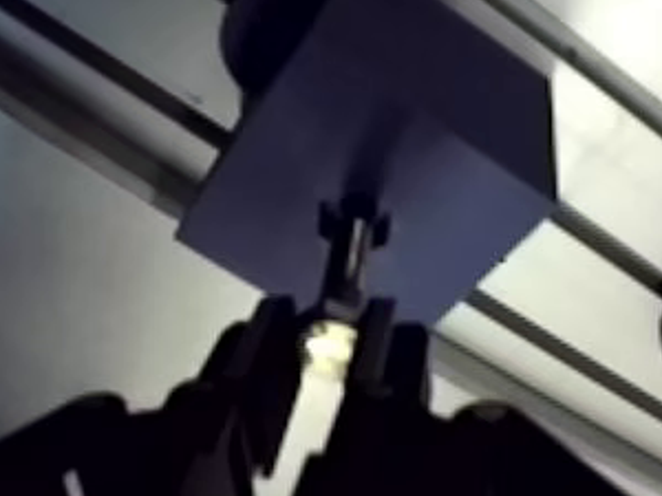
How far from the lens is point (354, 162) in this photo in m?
0.208

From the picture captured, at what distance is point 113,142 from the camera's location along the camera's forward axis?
0.303 meters

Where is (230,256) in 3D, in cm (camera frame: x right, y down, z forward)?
(-2.8, 0.2, 23.3)

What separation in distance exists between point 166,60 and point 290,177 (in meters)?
0.092

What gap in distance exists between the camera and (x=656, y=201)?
0.276m

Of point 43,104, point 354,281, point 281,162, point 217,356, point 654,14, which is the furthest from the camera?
point 43,104

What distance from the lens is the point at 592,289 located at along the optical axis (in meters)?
0.304

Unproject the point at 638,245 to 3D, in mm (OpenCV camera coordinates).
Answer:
(109, -1, 288)

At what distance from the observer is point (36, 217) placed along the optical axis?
31.8cm

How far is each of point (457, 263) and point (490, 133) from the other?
0.036m

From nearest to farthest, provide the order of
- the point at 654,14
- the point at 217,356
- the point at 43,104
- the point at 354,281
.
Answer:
the point at 217,356 → the point at 354,281 → the point at 654,14 → the point at 43,104

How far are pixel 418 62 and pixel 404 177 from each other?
0.030 m

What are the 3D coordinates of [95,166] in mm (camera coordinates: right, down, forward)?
(-86, -29, 298)

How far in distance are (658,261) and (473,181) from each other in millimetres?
121

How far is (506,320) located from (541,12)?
126 millimetres

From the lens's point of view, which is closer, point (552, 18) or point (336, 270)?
point (336, 270)

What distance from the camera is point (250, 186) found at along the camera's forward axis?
0.714 ft

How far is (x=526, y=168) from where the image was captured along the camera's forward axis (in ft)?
0.682

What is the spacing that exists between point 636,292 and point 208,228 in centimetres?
16.5

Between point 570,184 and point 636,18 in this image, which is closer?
point 636,18

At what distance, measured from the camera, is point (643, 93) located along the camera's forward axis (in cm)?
26.2

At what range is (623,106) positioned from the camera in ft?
0.848
